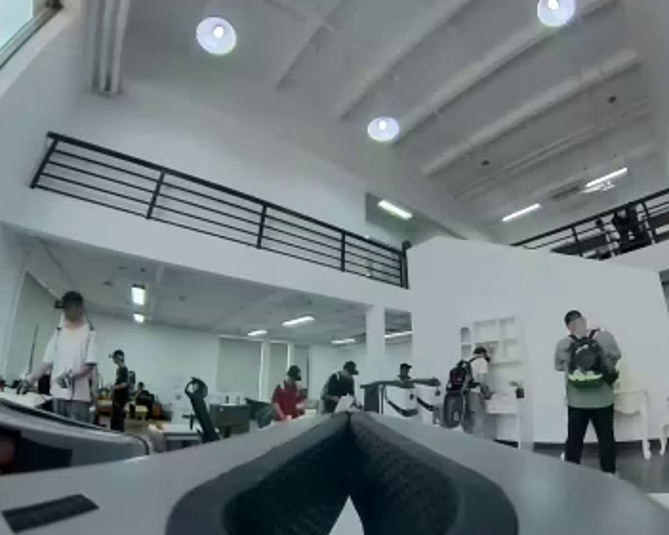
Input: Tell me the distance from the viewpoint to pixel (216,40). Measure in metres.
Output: Maybe 2.82 m.
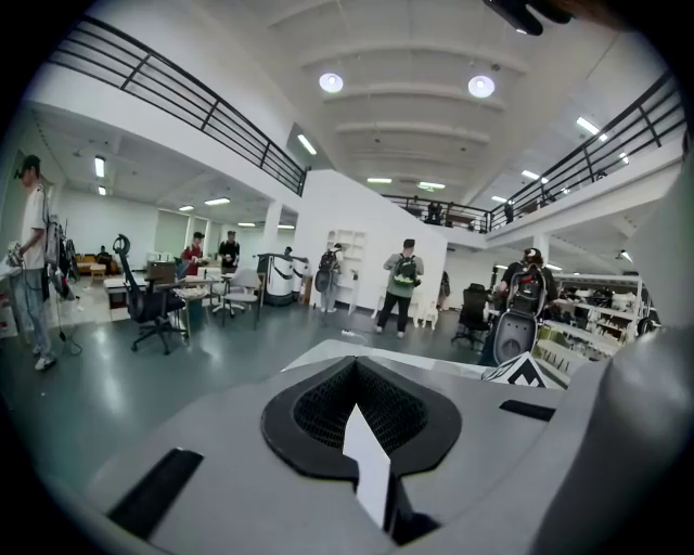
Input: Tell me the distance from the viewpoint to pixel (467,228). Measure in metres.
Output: Maybe 4.51 m.
